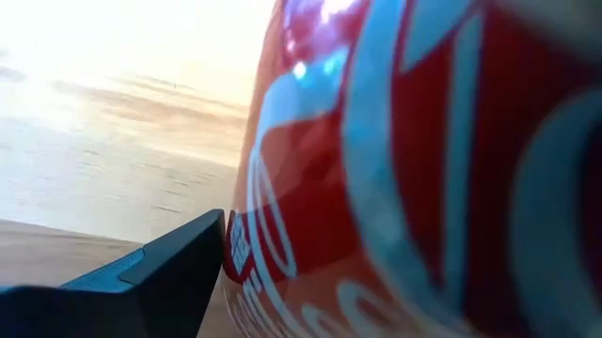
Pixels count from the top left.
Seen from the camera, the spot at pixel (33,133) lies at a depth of 13cm.
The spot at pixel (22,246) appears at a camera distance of 10cm.
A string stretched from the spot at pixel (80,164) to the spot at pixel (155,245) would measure 8cm.
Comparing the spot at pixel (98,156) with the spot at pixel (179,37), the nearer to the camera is the spot at pixel (98,156).
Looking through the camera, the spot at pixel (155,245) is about 8cm away.
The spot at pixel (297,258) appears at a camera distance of 7cm.
